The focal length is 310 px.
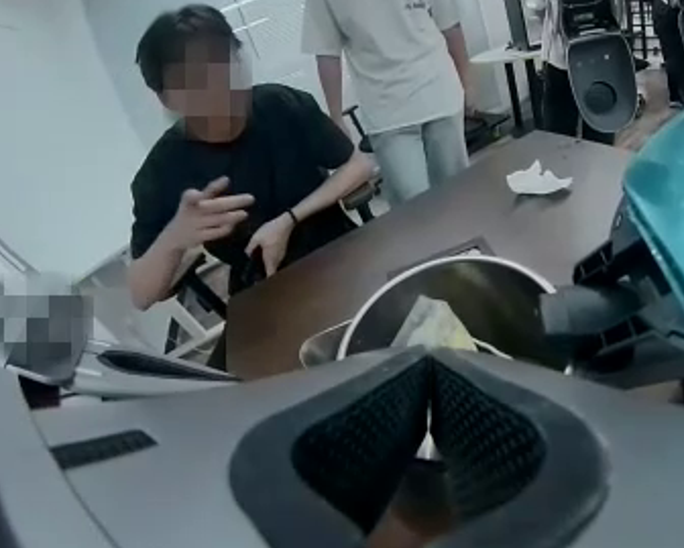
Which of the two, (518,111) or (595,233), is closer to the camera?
(595,233)

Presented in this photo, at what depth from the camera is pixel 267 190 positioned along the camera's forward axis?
72.0cm

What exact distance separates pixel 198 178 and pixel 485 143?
2224mm

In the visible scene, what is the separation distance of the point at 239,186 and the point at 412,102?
572mm

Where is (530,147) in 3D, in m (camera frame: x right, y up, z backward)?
(0.380, 0.254, -0.511)

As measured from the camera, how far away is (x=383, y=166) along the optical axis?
1006 millimetres

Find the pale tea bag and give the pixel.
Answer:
(436, 324)

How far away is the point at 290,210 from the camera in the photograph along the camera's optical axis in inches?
28.97

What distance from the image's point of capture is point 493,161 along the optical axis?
535 mm

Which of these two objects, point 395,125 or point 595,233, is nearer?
point 595,233

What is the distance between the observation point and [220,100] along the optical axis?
1.825 ft

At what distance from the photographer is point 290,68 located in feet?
6.97

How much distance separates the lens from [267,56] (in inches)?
80.66

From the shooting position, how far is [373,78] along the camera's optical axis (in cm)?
81.9

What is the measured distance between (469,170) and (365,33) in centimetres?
56.0

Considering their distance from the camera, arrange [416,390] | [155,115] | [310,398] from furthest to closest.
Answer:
1. [155,115]
2. [416,390]
3. [310,398]

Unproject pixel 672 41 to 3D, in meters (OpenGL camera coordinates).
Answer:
(2.510, 1.759, -1.030)

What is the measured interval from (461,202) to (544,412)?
47.8 centimetres
